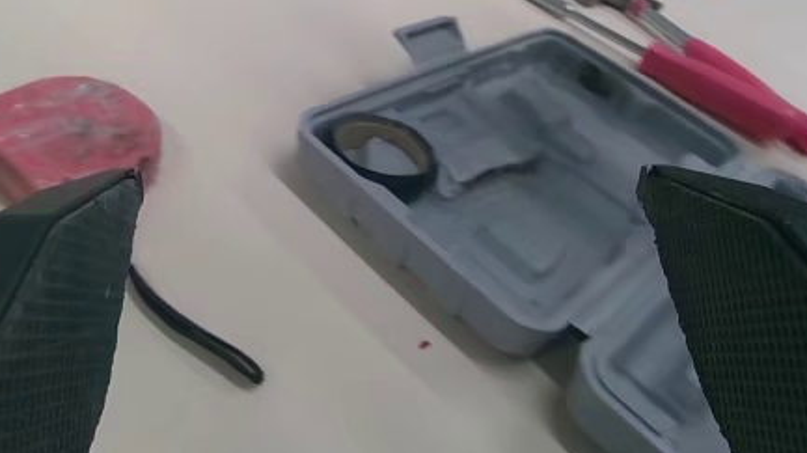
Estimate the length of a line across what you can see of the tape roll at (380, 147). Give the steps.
Real span ≈ 4.5 cm
Edges: (336, 120), (436, 182)
Span in the image = √((436 - 336)² + (182 - 120)²) = 118 px
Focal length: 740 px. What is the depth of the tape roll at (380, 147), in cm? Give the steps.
Distance = focal length · real span / span in the image = 740 · 4.5 / 118 = 28.2 cm
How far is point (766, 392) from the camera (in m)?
0.073
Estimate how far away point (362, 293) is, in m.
0.238
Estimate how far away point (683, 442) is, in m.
0.210
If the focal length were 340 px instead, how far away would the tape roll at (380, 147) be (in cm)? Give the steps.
Distance = focal length · real span / span in the image = 340 · 4.5 / 118 = 13.0 cm
